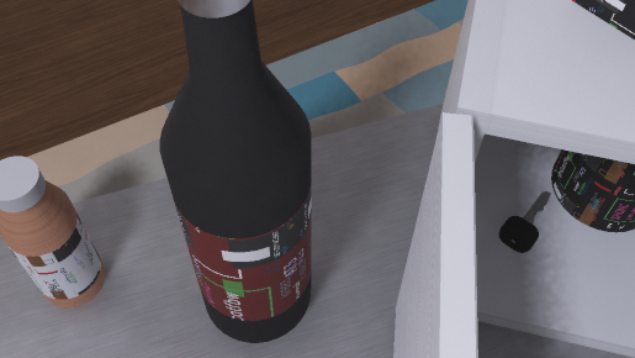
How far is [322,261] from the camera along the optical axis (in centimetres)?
52.9

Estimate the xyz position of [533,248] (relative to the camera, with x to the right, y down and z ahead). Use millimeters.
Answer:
(157, 50, 518)

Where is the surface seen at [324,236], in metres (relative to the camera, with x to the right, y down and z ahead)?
(0.006, 0.043, 0.540)

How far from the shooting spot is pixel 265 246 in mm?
382

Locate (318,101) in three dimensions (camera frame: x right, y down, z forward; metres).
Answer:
(0.001, -0.066, 0.610)

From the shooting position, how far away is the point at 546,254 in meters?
0.516

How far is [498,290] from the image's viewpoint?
501 mm

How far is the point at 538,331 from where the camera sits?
495 millimetres

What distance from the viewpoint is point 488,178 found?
1.807 feet

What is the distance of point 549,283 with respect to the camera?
0.504 m

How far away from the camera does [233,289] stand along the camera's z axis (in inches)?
16.68

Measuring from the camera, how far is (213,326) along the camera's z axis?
502mm
